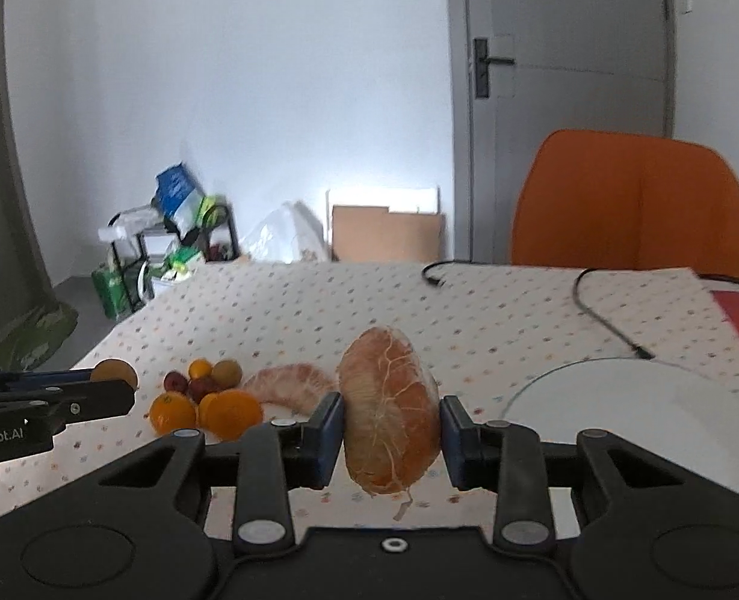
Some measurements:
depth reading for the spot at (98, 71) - 1.79 metres
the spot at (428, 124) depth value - 1.63 metres
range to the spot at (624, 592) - 0.04 metres
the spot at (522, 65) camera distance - 1.42 metres
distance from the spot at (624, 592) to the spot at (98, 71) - 2.57 metres
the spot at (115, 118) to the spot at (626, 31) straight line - 2.34 metres
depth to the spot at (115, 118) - 1.90 metres
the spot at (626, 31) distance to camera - 1.25 metres
